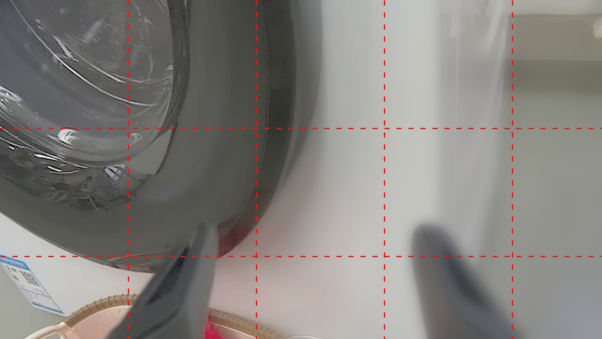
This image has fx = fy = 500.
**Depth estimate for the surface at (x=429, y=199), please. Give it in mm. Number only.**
324

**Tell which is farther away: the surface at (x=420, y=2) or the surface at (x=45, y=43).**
surface at (x=45, y=43)

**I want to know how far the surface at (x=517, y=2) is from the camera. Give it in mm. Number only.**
1185

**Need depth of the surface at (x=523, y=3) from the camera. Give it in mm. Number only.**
1180

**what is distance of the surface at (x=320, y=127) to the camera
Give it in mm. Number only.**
325

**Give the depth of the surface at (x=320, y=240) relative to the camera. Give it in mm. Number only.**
384

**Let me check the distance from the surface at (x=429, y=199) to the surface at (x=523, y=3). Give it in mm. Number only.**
1042

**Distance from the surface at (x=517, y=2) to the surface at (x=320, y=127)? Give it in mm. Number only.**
1054

